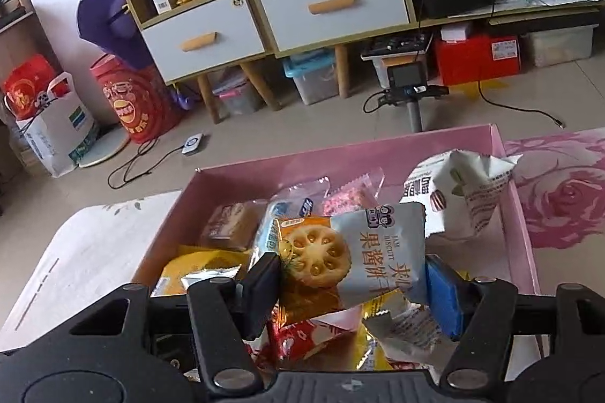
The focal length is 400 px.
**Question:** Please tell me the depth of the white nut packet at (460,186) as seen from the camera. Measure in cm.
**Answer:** 21.9 centimeters

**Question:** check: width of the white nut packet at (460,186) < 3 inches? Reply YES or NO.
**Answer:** YES

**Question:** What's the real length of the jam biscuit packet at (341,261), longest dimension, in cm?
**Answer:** 4.7 centimeters

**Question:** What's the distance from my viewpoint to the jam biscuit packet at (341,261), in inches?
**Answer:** 5.1 inches

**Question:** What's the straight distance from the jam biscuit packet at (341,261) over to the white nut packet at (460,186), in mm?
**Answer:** 111 millimeters

